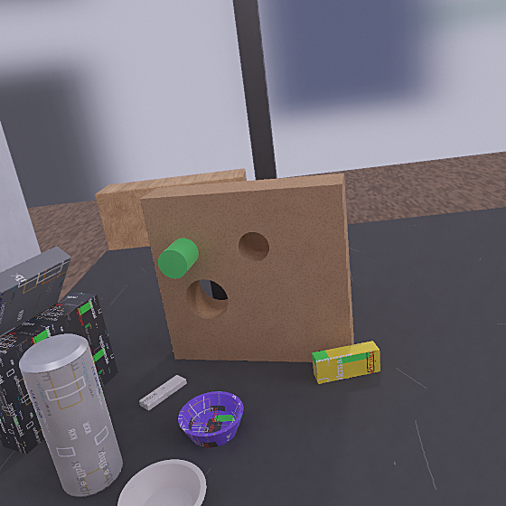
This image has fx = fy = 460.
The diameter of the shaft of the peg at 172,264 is 1.3 inches.
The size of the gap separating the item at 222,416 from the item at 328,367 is 3.5 inches.
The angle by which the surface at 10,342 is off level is 0 deg.
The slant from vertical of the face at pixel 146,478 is 27 deg.
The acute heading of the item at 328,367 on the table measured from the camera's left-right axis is 8 deg.
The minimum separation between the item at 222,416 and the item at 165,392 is 2.0 inches.
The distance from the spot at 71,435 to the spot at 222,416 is 5.9 inches.
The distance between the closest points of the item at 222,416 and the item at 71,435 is 2.2 inches.
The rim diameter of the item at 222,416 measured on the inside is 2.2 inches.
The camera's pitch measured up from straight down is 69 deg.
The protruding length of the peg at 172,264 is 1.4 inches.
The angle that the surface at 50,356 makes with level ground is 0 deg.
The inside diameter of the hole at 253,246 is 1.3 inches.
